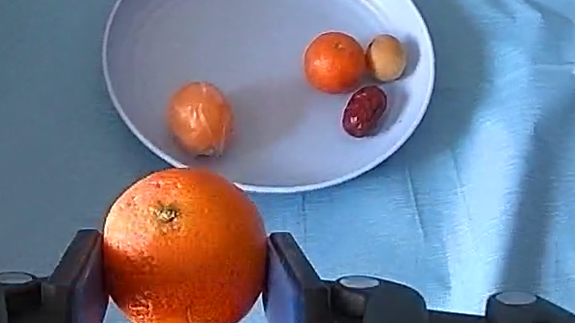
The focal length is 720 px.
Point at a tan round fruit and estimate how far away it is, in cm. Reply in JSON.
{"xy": [384, 53], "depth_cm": 41.8}
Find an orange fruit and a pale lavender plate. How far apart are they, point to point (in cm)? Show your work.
Orange fruit: pixel (185, 250), depth ≈ 13.4 cm
Pale lavender plate: pixel (228, 10), depth ≈ 46.1 cm
Difference across the image ≈ 7.9 cm
Depth difference = 46.1 − 13.4 = 32.7 cm
Straight-line distance = √(difference across the image² + depth difference²) = √(7.9² + 32.7²) = 33.6 cm
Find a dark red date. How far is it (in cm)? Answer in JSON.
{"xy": [367, 106], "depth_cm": 39.8}
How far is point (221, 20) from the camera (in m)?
0.455
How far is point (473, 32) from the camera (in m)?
0.452
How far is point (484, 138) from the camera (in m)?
0.399
